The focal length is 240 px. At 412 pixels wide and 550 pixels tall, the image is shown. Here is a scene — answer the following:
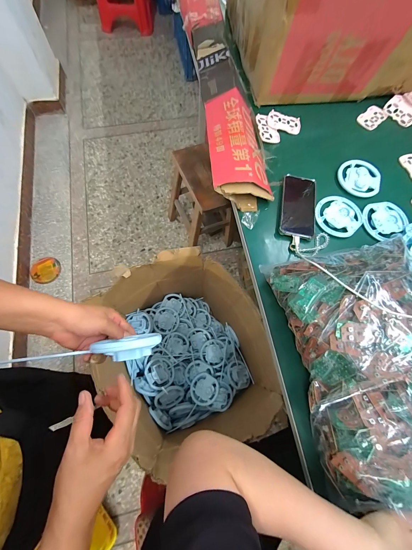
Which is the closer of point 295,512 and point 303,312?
point 295,512

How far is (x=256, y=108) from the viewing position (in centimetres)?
68.2

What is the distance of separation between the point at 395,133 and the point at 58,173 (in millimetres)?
1581

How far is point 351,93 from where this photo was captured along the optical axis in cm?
67.5

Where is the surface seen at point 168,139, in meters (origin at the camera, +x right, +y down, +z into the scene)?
(-0.244, -0.895, 1.600)

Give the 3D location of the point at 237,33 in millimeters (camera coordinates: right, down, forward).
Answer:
(92, -715, 718)

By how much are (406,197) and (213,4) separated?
2.518 ft

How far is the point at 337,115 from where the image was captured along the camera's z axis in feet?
2.242

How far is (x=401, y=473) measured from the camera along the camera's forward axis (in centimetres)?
33.4

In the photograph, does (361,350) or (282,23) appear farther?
(282,23)

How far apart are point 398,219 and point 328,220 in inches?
6.62

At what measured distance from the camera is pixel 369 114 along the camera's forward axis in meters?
0.694

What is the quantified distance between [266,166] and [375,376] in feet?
1.625

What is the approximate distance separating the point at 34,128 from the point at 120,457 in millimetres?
1894

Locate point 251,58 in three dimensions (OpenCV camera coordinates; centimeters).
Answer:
(12.2, -58.4, 65.6)

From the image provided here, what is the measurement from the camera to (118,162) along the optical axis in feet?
4.941

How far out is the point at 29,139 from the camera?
1.464 meters

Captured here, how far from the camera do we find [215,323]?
3.650 feet

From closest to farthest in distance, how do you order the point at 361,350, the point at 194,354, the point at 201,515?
the point at 201,515 < the point at 361,350 < the point at 194,354

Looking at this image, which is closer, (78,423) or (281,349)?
(78,423)

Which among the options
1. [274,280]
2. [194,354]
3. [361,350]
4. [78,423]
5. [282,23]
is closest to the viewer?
[78,423]

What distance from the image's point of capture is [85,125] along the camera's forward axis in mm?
1574

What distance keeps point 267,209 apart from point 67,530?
0.577 m
